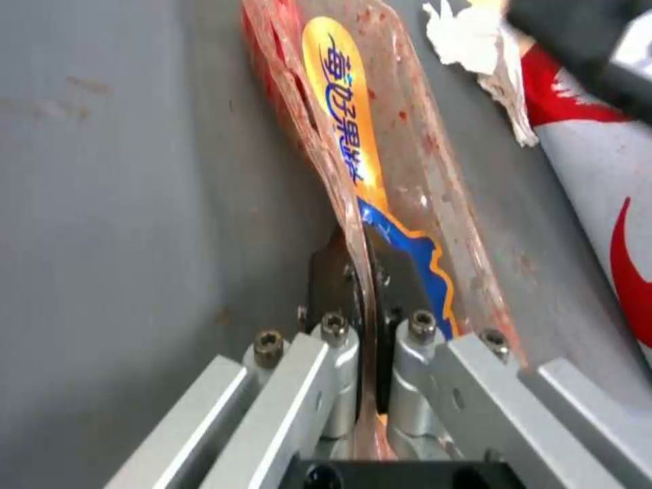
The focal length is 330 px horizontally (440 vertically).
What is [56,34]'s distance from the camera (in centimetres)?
11.7

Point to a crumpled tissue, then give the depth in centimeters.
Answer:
(475, 41), 28.3 centimeters

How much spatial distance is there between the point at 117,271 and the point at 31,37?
0.07m

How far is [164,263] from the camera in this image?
0.359 feet

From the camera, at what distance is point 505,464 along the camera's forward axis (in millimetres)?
63

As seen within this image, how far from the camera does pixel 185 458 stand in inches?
2.49

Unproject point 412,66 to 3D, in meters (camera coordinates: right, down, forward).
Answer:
(0.049, -0.077, 0.187)

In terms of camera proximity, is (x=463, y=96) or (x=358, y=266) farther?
(x=463, y=96)

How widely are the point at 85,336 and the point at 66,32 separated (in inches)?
3.42

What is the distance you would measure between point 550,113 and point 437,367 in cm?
32.7

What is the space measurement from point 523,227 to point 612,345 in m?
0.10

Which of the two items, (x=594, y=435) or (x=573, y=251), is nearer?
(x=594, y=435)

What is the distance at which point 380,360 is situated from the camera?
0.10 meters

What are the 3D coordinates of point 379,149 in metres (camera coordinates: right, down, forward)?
(0.027, -0.037, 0.167)

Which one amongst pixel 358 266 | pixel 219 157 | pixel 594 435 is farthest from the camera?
pixel 219 157

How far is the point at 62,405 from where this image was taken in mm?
84

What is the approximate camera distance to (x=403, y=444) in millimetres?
100

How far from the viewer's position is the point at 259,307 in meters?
0.12
